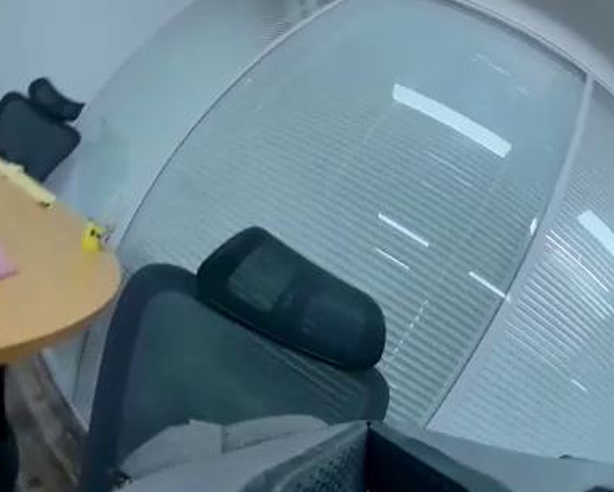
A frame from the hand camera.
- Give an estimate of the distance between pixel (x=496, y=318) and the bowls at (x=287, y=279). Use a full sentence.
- I can't spot any bowls.
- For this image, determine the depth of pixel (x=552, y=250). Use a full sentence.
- The distance between the lens and pixel (x=552, y=250) is 45.5cm.
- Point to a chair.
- (x=284, y=303)
